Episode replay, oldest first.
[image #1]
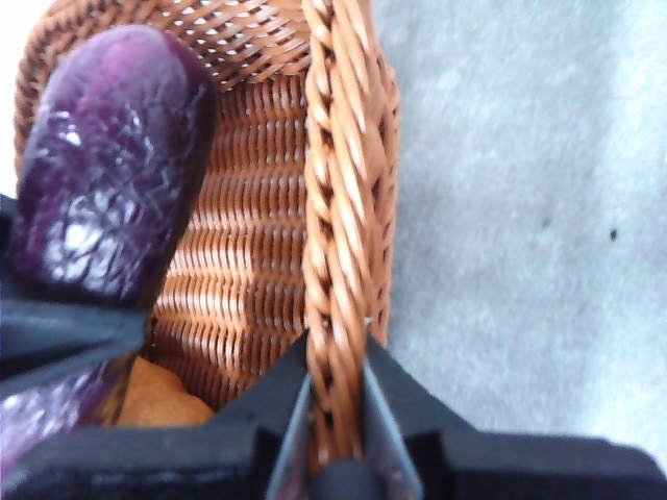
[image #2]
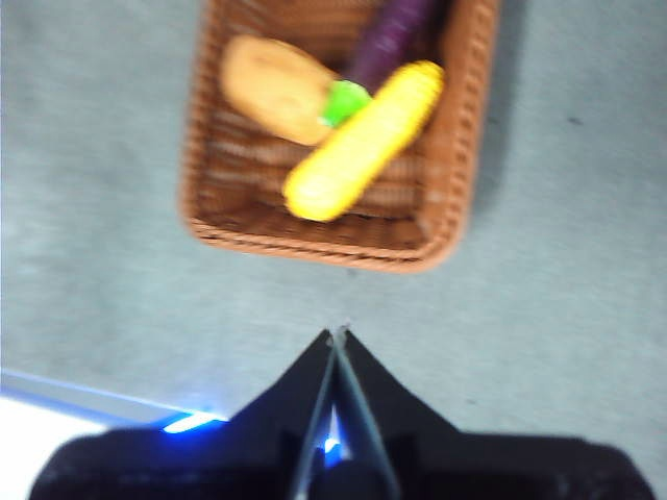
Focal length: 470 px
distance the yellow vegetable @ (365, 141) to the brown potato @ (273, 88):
2.6 in.
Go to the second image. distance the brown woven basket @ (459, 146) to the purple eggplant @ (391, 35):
3.3 in.
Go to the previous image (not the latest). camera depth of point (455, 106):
8.6 in.
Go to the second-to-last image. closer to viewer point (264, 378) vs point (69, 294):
Point (264, 378).
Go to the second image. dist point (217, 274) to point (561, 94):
11.3 in.
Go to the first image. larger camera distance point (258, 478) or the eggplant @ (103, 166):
The eggplant @ (103, 166).
